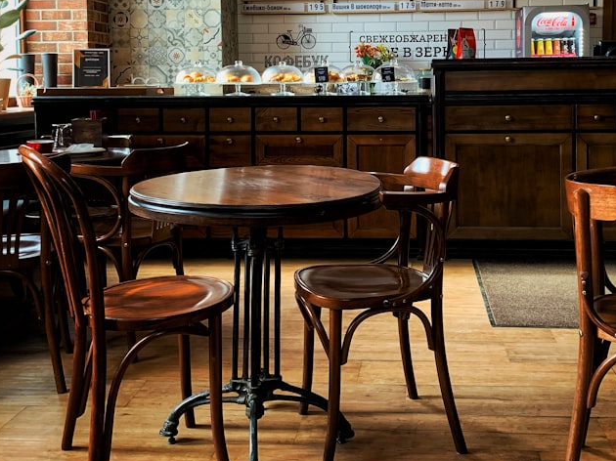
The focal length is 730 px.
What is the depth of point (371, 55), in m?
5.980
